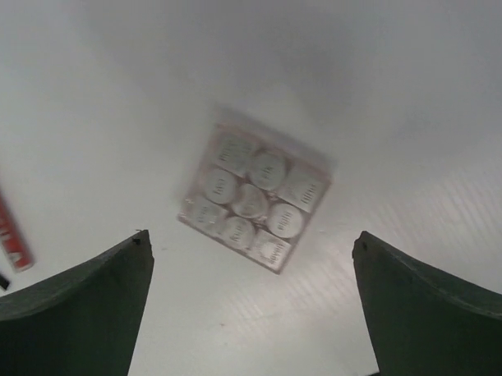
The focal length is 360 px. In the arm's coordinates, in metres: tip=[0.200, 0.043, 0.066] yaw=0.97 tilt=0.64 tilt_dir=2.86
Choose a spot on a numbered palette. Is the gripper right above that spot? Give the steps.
Numbered palette: at (257, 190)
Where the gripper would land: (275, 201)
Error right in the picture ≈ -0.011 m
Error up in the picture ≈ 0.005 m
Picture right, in the arm's axes = (cos(yaw), sin(yaw)) = (cos(0.97), sin(0.97)) = (0.565, 0.825)
Picture up, in the arm's axes = (-sin(yaw), cos(yaw)) = (-0.825, 0.565)
Move = error right × picture right + error up × picture up = -0.011 × (0.565, 0.825) + 0.005 × (-0.825, 0.565) = (-0.010, -0.006) m
Goal = tip + move = (0.200, 0.043) + (-0.010, -0.006) = (0.190, 0.037) m
Length of the move = √((-0.010)² + (-0.006)²) = 0.012 m
Lined up (within 0.02 m)? 0.012 < 0.02, so yes
